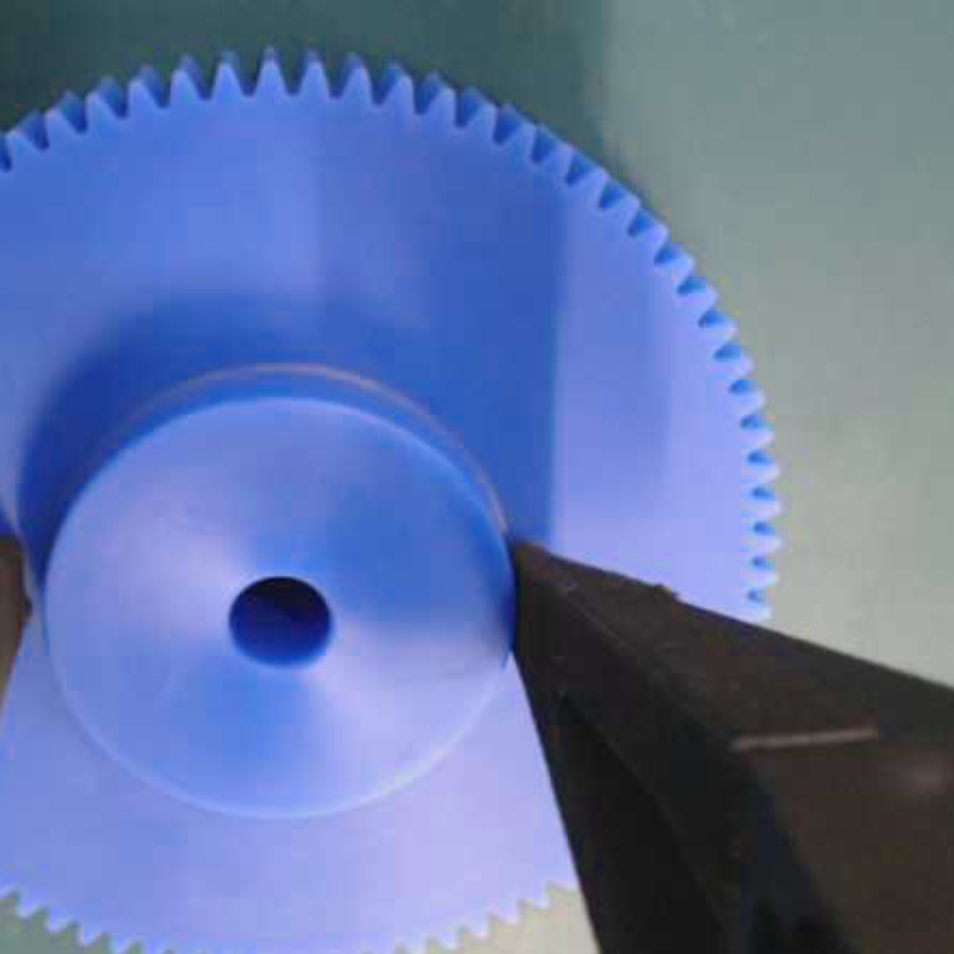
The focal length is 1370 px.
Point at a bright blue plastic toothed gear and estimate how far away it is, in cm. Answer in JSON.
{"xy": [285, 324], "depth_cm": 16.0}
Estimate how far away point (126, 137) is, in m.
0.15
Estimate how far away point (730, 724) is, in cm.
10.1
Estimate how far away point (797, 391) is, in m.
0.18
